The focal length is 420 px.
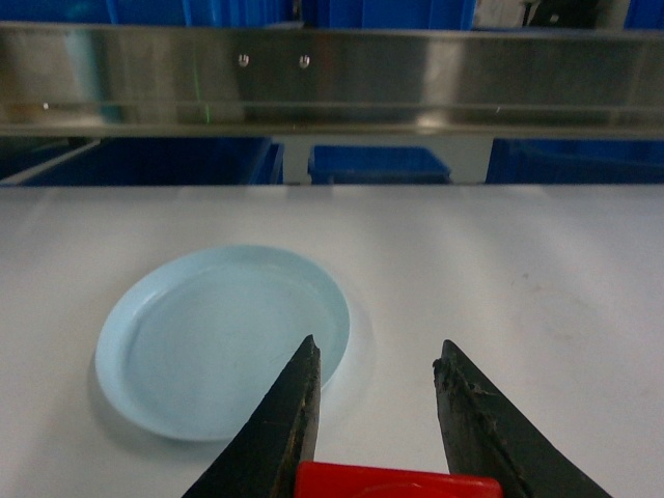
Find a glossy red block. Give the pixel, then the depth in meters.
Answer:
(399, 480), 0.063 meters

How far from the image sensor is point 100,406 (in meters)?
0.28

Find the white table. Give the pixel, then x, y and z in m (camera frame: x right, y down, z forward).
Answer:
(538, 271), at (0.200, 0.014, 0.414)

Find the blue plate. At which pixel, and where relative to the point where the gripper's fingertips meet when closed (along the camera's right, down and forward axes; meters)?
(222,337), offset (-0.100, 0.040, 0.220)

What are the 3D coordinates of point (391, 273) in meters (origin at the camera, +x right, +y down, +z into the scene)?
(0.050, 0.015, 0.401)

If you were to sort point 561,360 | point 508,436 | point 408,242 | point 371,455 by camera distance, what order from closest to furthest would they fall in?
point 508,436 → point 371,455 → point 561,360 → point 408,242

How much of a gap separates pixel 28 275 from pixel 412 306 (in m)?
0.36

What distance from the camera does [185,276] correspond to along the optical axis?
36.6 centimetres

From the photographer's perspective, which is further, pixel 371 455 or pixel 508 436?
pixel 371 455

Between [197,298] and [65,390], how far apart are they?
11.2 centimetres

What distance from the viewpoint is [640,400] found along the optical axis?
0.29m

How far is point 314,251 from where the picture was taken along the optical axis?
0.42 meters

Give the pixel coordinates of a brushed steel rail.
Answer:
(332, 88)

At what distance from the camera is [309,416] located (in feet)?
0.26

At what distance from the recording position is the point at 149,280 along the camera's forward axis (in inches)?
13.71

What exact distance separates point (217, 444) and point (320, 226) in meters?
0.27

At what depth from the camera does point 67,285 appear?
14.69 inches

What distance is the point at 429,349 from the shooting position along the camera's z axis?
328 millimetres

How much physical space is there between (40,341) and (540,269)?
450 mm

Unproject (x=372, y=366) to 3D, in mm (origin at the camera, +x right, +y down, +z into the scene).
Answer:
(25, 82, 310)

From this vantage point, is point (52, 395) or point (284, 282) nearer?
point (52, 395)
